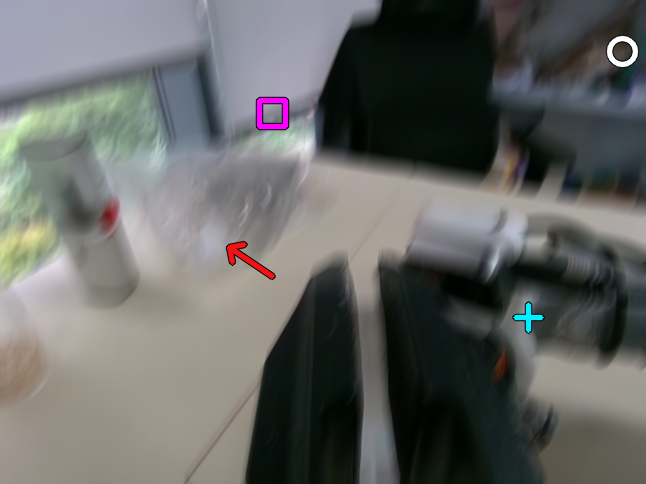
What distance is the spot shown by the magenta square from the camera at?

1240 mm

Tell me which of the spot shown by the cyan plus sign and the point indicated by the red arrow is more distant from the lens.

the point indicated by the red arrow

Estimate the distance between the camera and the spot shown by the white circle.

1333 mm

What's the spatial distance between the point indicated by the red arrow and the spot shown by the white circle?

1581 mm

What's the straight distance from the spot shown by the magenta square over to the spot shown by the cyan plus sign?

1149 mm

